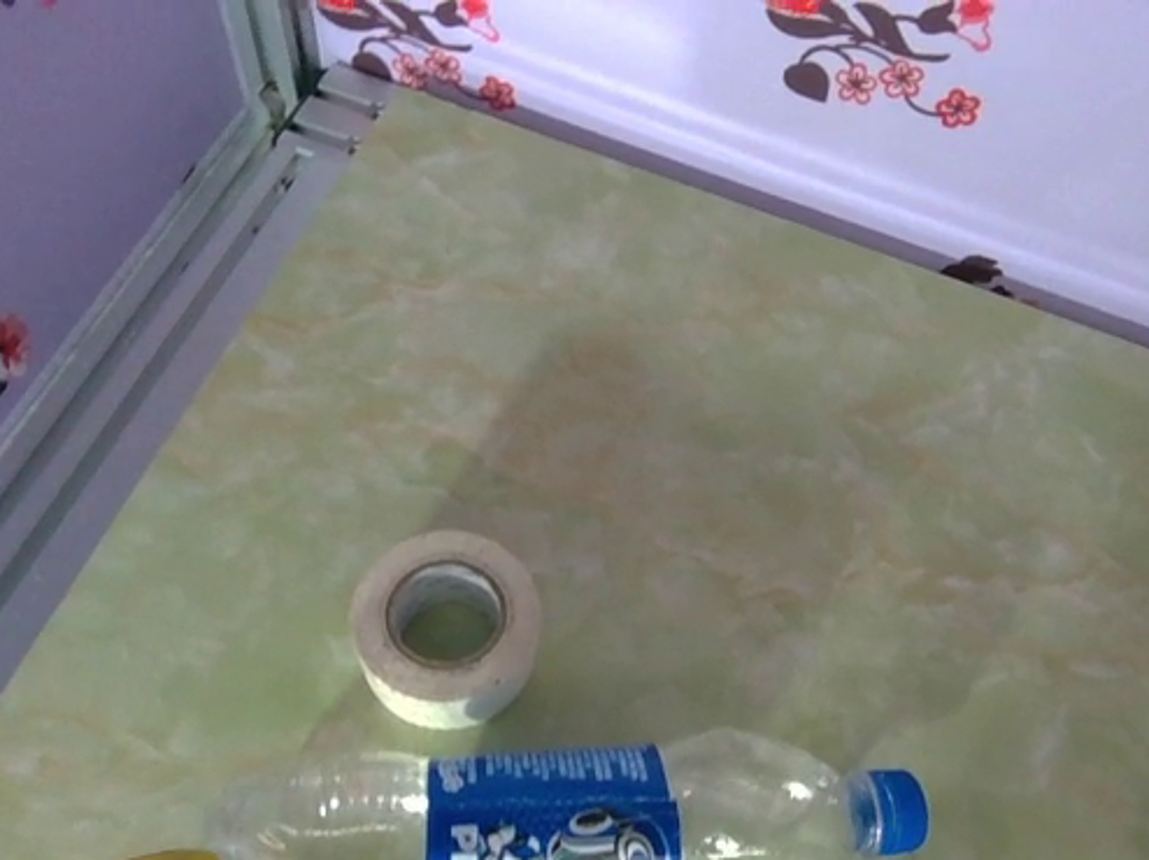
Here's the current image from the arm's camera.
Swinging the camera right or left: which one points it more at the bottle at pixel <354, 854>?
left
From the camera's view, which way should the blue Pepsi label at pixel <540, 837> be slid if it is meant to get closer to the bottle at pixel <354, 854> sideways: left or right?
left
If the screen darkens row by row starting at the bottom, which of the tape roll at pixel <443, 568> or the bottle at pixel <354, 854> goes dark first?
the bottle
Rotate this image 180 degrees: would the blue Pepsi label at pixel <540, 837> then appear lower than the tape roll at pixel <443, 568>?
no
